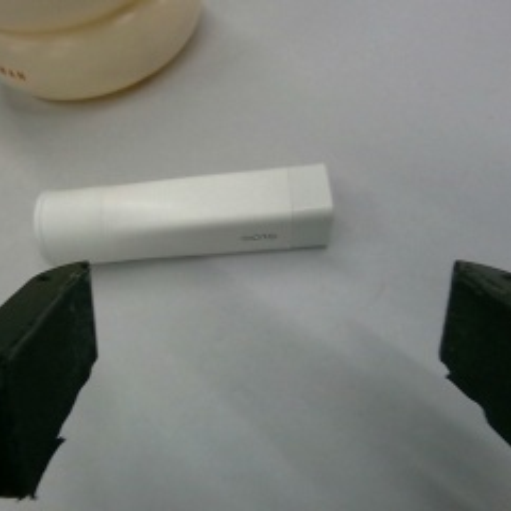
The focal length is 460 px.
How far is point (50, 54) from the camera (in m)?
0.172
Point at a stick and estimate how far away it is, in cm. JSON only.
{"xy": [188, 213], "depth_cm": 13.4}
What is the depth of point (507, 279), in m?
0.081
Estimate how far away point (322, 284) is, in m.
0.137
